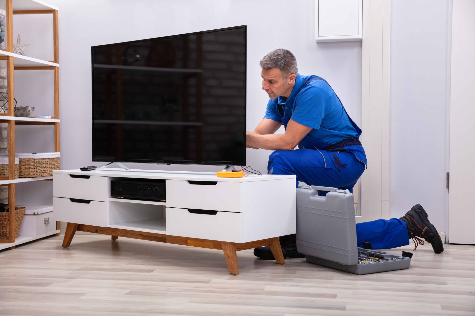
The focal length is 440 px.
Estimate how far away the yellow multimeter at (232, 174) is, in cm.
212.9
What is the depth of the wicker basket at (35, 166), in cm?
292.4
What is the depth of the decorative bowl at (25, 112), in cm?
291.4
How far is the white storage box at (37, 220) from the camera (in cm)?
295.7
